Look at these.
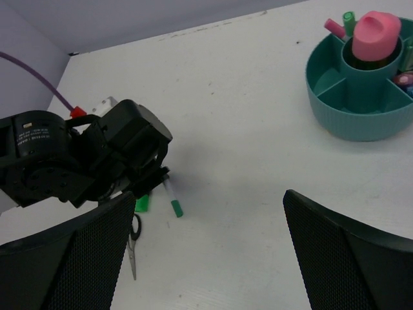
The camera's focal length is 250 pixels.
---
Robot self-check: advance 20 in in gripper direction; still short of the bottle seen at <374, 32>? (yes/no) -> no
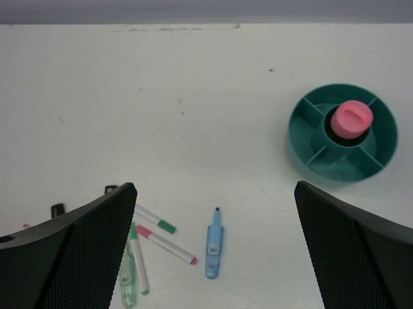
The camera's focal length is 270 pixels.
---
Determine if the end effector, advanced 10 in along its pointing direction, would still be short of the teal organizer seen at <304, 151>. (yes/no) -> no
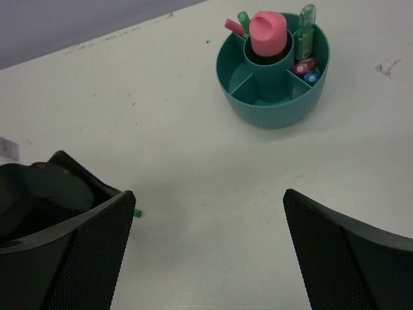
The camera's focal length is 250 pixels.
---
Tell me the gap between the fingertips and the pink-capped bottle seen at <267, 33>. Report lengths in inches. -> 8.4
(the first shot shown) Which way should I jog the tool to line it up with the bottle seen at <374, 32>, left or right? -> right
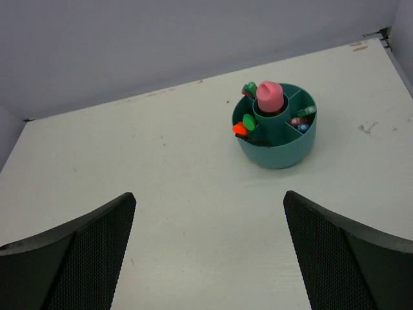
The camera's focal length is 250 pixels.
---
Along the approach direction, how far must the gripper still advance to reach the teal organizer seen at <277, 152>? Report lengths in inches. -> 7.9
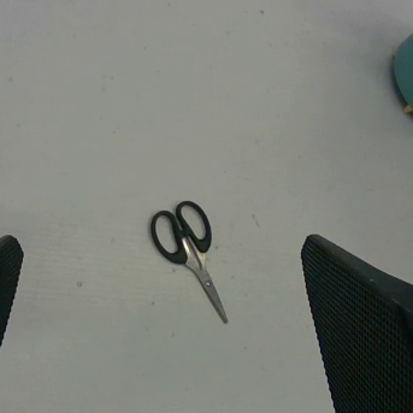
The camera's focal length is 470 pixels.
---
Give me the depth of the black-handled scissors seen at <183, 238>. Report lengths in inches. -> 16.9
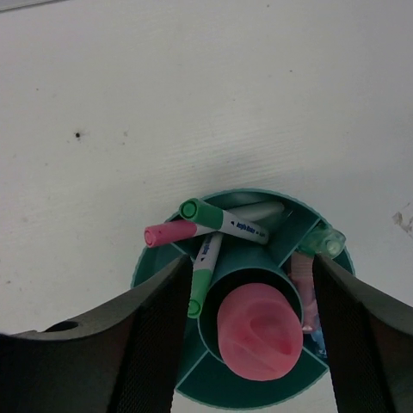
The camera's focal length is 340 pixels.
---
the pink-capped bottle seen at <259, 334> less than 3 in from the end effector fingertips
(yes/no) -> yes
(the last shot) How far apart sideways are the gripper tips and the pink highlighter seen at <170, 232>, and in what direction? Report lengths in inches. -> 1.9 left
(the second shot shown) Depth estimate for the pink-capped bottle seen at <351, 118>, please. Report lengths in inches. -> 12.8
